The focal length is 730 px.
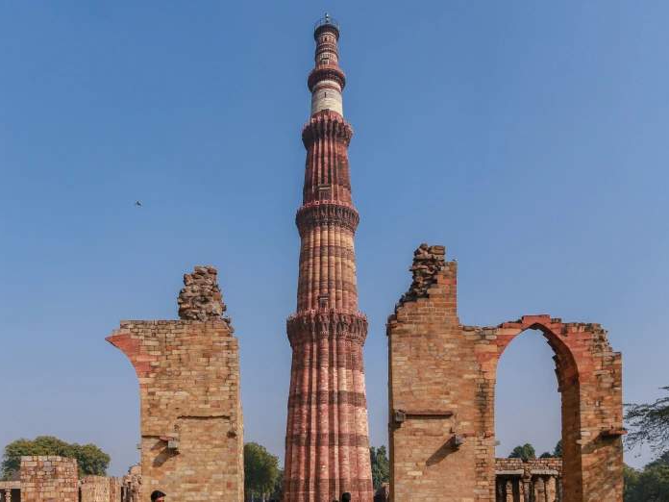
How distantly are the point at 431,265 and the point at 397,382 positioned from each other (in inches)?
84.0

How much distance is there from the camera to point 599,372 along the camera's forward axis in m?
12.4

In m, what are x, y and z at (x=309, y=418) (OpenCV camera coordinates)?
(-1.01, 6.62, 28.66)

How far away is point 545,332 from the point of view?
1269 centimetres

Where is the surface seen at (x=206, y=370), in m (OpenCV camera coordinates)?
(-2.13, 1.99, 12.05)

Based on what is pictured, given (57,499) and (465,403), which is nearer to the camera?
(465,403)

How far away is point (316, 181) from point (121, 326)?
65.7 feet

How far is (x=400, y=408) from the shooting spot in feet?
38.8

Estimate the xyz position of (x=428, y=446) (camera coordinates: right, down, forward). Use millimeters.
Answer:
(1512, 3157, 11734)

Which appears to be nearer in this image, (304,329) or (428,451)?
(428,451)

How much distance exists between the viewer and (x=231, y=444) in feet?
38.7

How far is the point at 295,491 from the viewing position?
91.4ft

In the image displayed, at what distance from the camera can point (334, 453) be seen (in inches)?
1104

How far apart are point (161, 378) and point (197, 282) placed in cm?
205

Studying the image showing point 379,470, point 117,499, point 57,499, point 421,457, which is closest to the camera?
point 421,457

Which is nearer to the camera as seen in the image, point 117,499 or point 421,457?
point 421,457

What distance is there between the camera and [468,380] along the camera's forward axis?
12.1 m

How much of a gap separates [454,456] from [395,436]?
1.00 meters

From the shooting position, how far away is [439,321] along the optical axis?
12.3 m

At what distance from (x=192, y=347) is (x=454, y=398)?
174 inches

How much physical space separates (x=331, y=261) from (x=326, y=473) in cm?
844

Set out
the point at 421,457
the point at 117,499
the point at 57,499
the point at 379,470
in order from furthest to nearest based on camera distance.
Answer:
the point at 379,470 → the point at 117,499 → the point at 57,499 → the point at 421,457

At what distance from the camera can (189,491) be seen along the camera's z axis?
11.6 m
